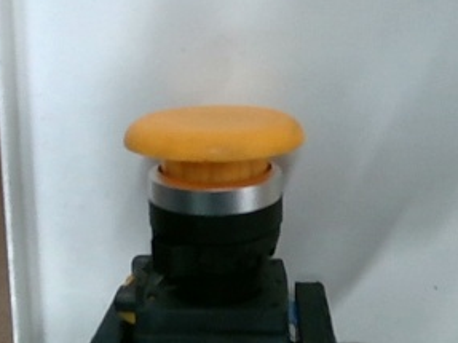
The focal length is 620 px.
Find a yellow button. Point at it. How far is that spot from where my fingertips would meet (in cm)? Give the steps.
Where the fingertips would meet: at (220, 315), depth ≈ 16.4 cm
Yellow button: at (209, 147), depth ≈ 13.8 cm
Forward = object depth − fingertip depth = 13.8 − 16.4 = -2.6 cm
Right of the fingertips ≈ -0.1 cm
Down from the fingertips ≈ -4.7 cm
Straight-line distance = √(forward² + right² + down²) = √((-2.6)² + (-0.1)² + (-4.7)²) = 5.4 cm
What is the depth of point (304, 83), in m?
0.183
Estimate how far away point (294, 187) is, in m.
0.190
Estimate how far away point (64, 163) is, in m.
0.189
